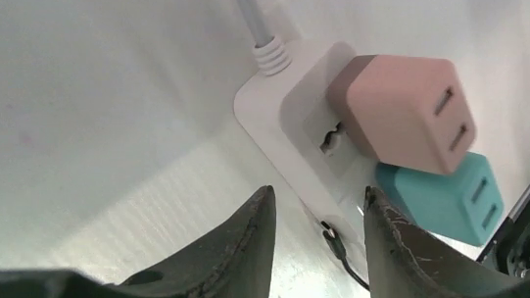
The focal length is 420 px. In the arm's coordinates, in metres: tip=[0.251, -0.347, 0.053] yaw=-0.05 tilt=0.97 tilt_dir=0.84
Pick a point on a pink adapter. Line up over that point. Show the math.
Pink adapter: pixel (395, 94)
Going straight down, the gripper lands at: (244, 169)
Error right in the picture ≈ 0.021 m
Error up in the picture ≈ 0.035 m
Picture right, in the arm's axes = (cos(yaw), sin(yaw)) = (cos(-0.05), sin(-0.05)) = (0.999, -0.050)
Picture up, in the arm's axes = (-sin(yaw), cos(yaw)) = (0.050, 0.999)
Move = error right × picture right + error up × picture up = 0.021 × (0.999, -0.050) + 0.035 × (0.050, 0.999) = (0.023, 0.034) m
Goal = tip + move = (0.251, -0.347) + (0.023, 0.034) = (0.274, -0.313) m
Length of the move = √(0.023² + 0.034²) = 0.041 m
Lined up before the move (within 0.02 m)? 0.041 ≥ 0.02, so no
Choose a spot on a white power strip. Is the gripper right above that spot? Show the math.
White power strip: pixel (288, 119)
Going straight down, the gripper lands at: (244, 169)
Error right in the picture ≈ 0.002 m
Error up in the picture ≈ 0.024 m
Picture right, in the arm's axes = (cos(yaw), sin(yaw)) = (cos(-0.05), sin(-0.05)) = (0.999, -0.050)
Picture up, in the arm's axes = (-sin(yaw), cos(yaw)) = (0.050, 0.999)
Move = error right × picture right + error up × picture up = 0.002 × (0.999, -0.050) + 0.024 × (0.050, 0.999) = (0.003, 0.024) m
Goal = tip + move = (0.251, -0.347) + (0.003, 0.024) = (0.254, -0.323) m
Length of the move = √(0.003² + 0.024²) = 0.024 m
Lined up (within 0.02 m)? 0.024 ≥ 0.02, so no
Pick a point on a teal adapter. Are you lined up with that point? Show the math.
Teal adapter: pixel (452, 204)
Going straight down, the gripper lands at: (244, 169)
Error right in the picture ≈ 0.051 m
Error up in the picture ≈ -0.010 m
Picture right, in the arm's axes = (cos(yaw), sin(yaw)) = (cos(-0.05), sin(-0.05)) = (0.999, -0.050)
Picture up, in the arm's axes = (-sin(yaw), cos(yaw)) = (0.050, 0.999)
Move = error right × picture right + error up × picture up = 0.051 × (0.999, -0.050) + (-0.010) × (0.050, 0.999) = (0.050, -0.013) m
Goal = tip + move = (0.251, -0.347) + (0.050, -0.013) = (0.301, -0.360) m
Length of the move = √(0.050² + (-0.013)²) = 0.052 m
Lined up (within 0.02 m)? 0.052 ≥ 0.02, so no
